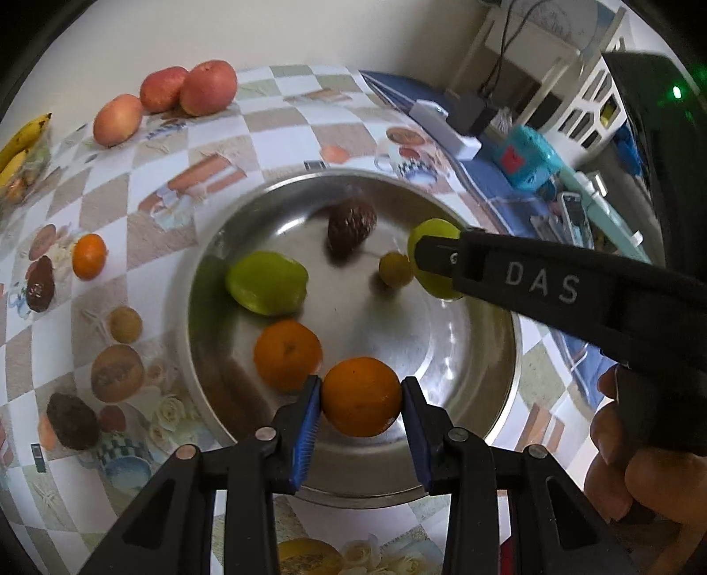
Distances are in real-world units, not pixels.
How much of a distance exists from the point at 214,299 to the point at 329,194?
0.393 ft

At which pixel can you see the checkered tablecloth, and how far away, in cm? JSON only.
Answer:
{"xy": [283, 133], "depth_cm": 23.3}

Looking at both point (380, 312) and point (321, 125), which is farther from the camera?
point (321, 125)

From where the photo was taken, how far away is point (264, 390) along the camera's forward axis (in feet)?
0.504

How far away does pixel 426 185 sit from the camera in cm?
26.3

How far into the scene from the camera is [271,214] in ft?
0.600

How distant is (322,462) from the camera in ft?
0.451

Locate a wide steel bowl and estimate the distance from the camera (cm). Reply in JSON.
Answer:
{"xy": [477, 354], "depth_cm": 19.7}

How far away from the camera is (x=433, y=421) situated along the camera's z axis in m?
0.082

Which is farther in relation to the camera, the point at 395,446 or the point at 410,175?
the point at 410,175

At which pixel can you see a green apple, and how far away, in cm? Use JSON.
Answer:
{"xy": [267, 288], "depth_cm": 14.9}

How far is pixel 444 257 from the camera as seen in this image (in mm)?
124

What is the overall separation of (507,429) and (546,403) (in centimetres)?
6.2

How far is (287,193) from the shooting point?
18.3 centimetres

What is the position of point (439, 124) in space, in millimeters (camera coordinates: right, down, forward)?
(114, -260, 303)

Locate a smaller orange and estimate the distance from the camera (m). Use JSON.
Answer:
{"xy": [360, 396], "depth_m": 0.102}

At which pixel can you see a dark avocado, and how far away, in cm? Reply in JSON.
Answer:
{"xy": [351, 230], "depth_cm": 18.7}

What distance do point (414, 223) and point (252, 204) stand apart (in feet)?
0.435

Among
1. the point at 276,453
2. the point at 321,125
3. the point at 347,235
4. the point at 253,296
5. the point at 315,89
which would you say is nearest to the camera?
the point at 276,453

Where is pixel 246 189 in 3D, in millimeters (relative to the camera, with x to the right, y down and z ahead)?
(-96, -104, 202)

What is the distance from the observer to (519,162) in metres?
0.304

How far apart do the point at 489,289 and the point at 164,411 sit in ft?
0.600
